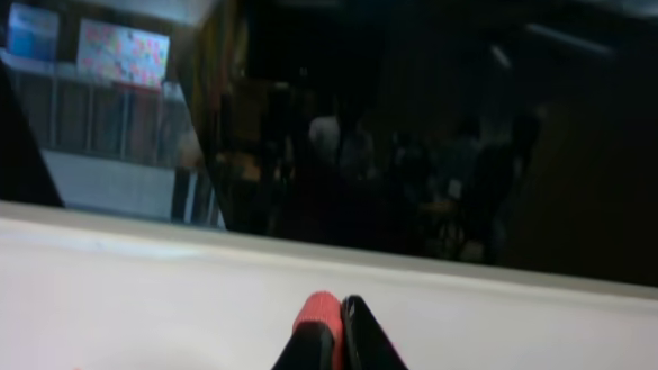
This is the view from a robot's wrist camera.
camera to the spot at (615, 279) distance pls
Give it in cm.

63.2 cm

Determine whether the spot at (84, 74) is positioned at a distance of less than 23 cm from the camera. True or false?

False

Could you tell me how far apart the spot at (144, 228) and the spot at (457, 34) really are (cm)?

48.0 cm

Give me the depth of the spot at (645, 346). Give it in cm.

63.5 cm

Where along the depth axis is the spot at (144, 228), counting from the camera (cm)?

48.1 cm

